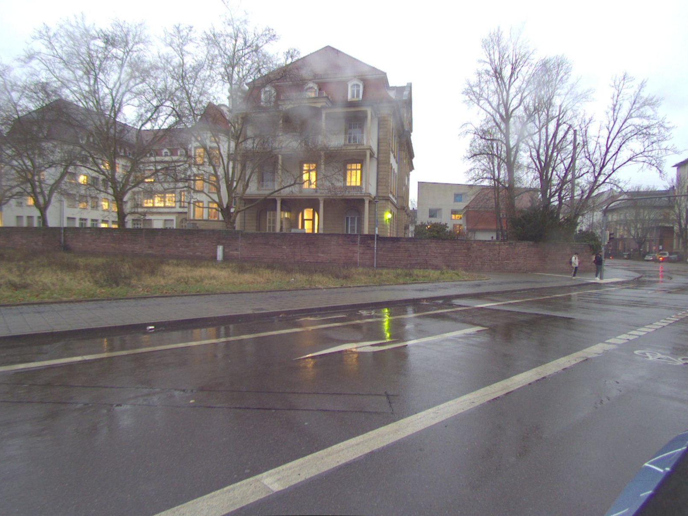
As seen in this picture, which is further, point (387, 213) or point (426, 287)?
point (387, 213)

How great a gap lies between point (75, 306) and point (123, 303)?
1.04 metres

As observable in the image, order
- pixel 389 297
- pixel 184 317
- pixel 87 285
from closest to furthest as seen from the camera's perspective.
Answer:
1. pixel 184 317
2. pixel 87 285
3. pixel 389 297

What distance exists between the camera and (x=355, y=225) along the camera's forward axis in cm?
4412

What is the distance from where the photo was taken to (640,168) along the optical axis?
1331 inches

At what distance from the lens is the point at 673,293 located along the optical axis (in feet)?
60.6

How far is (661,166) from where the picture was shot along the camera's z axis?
33.2m

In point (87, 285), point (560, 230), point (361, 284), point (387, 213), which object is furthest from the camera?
point (387, 213)

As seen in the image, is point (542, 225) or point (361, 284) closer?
point (361, 284)

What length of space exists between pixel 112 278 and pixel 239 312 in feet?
16.4

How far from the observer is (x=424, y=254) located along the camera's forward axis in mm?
31012

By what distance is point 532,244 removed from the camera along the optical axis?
33.4 metres

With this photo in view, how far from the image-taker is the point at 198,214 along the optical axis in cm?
6805

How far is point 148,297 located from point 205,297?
1430 millimetres

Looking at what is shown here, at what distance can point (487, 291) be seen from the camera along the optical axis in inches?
668

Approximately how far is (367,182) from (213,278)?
92.2 feet

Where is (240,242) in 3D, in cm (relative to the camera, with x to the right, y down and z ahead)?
(-802, -114, 3241)

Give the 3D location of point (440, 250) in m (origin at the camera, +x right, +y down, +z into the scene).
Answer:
(6.92, -0.52, 31.12)

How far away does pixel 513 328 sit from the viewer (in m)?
8.90

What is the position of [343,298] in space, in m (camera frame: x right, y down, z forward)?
(-0.01, 1.16, 12.71)

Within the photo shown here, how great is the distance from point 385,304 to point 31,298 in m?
8.95

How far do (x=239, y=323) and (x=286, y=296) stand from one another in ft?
11.7

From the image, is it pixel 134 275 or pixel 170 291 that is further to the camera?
pixel 134 275
